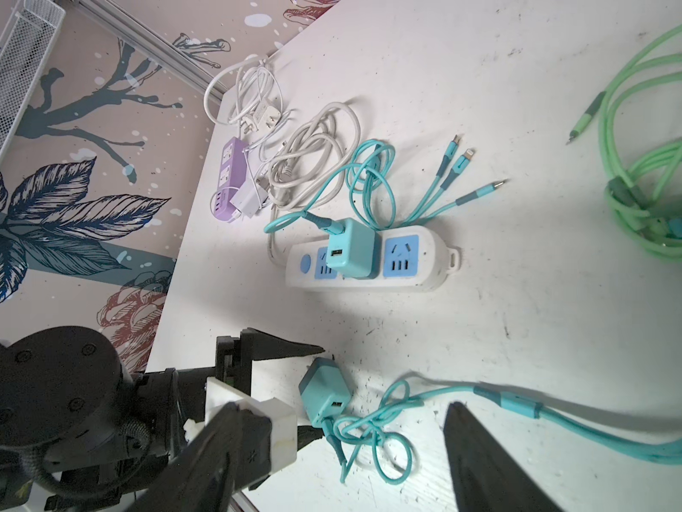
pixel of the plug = x=325, y=395
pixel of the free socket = x=401, y=257
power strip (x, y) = x=429, y=280
